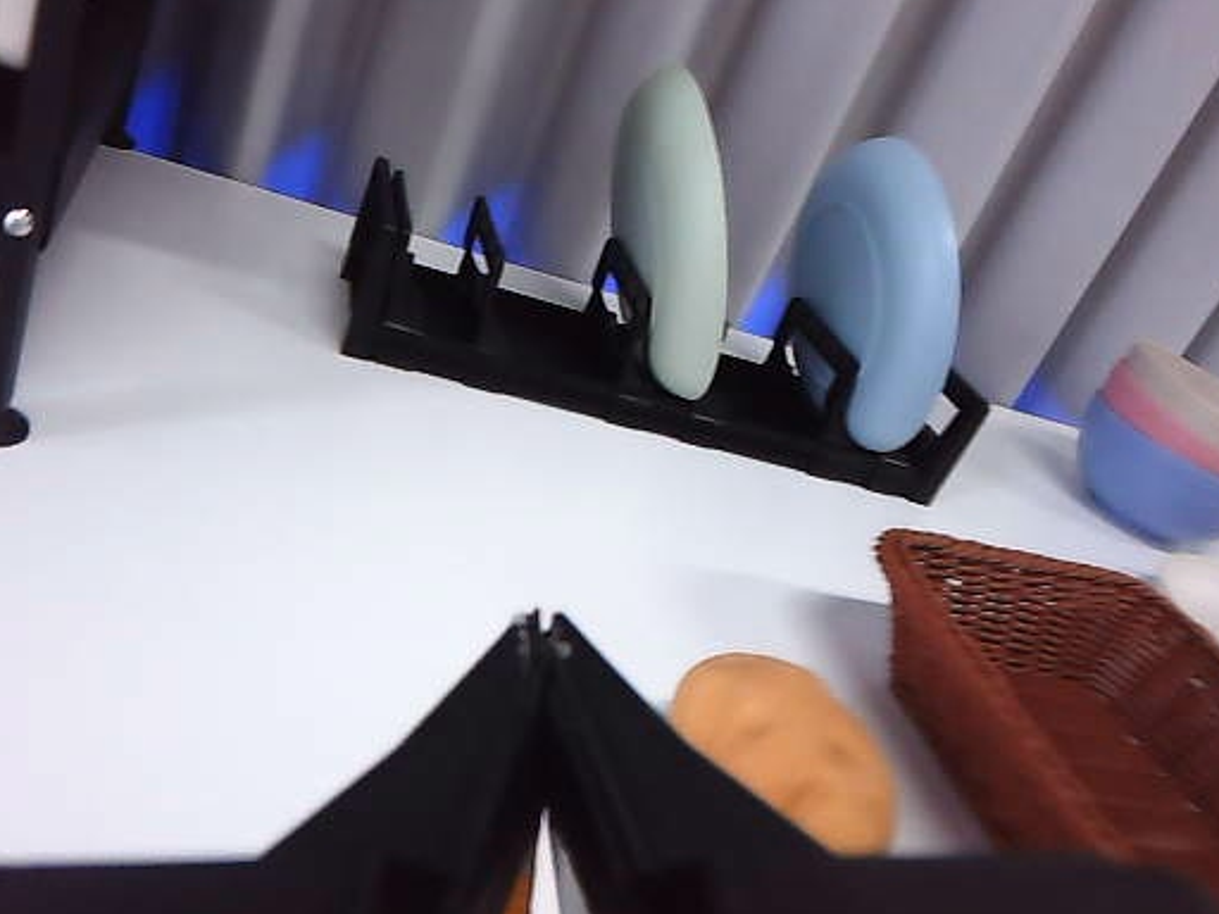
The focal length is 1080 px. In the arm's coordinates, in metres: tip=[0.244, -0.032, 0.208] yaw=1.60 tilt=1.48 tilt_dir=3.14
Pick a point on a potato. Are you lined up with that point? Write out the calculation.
Potato: pixel (789, 743)
Spot straight below the gripper: below the image
Error right in the image: about 0.136 m
Error up in the image: about 0.170 m
Image right, in the arm's axes = (cos(yaw), sin(yaw)) = (cos(1.60), sin(1.60)) = (-0.029, 1.000)
Image up, in the arm's axes = (-sin(yaw), cos(yaw)) = (-1.000, -0.029)
Move = error right * image right + error up * image up = 0.136 * (-0.029, 1.000) + 0.170 * (-1.000, -0.029) = (-0.174, 0.131) m
Target = tip + move = (0.244, -0.032) + (-0.174, 0.131) = (0.070, 0.099) m
Distance to move = sqrt((-0.174)^2 + 0.131^2) = 0.218 m
Lined up (within 0.02 m)? 0.218 >= 0.02, so no
